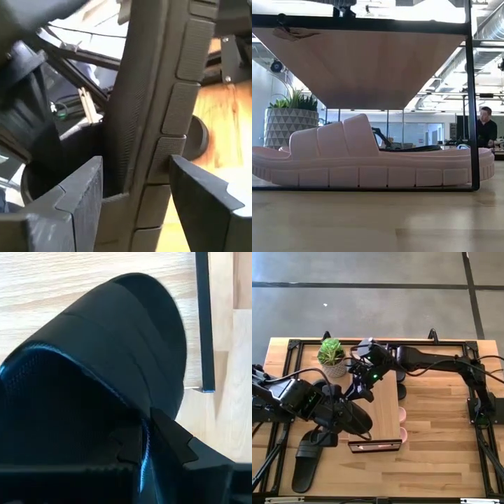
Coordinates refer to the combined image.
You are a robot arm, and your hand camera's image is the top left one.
The upright black sole at (159, 98): lateral and vertical shift needed to align the TCP? (in inches)
=> The move is 0.3 inches right and 1.3 inches up.
